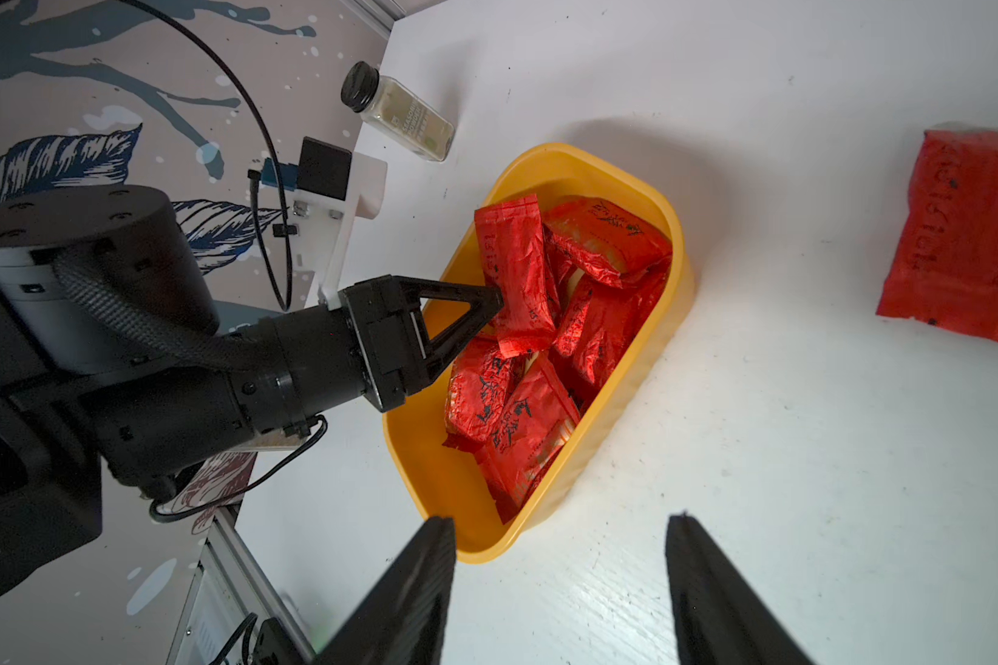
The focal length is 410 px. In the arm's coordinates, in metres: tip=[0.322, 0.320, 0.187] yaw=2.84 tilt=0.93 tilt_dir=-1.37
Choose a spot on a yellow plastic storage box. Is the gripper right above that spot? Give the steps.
Yellow plastic storage box: at (556, 172)
Going straight down, the gripper lands at: (723, 485)
Error right in the image ≈ -0.083 m
Error up in the image ≈ 0.195 m
Image right, in the arm's axes = (cos(yaw), sin(yaw)) = (cos(2.84), sin(2.84)) = (-0.955, 0.297)
Image up, in the arm's axes = (-sin(yaw), cos(yaw)) = (-0.297, -0.955)
Move = error right · image right + error up · image up = -0.083 · (-0.955, 0.297) + 0.195 · (-0.297, -0.955) = (0.021, -0.211) m
Target = tip + move = (0.322, 0.320) + (0.021, -0.211) = (0.343, 0.109) m
Length of the move = √(0.021² + (-0.211)²) = 0.212 m
Lined up (within 0.02 m)? 0.212 ≥ 0.02, so no
